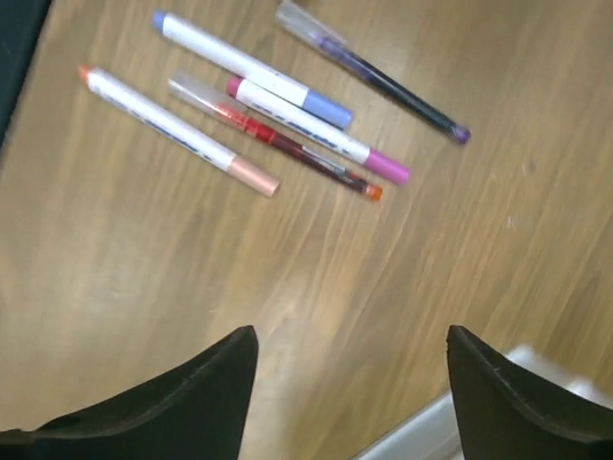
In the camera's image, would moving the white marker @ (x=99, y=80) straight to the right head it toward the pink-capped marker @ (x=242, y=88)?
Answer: Yes.
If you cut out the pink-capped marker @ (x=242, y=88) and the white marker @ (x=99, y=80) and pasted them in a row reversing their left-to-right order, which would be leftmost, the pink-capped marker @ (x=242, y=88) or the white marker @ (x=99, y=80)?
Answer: The pink-capped marker.
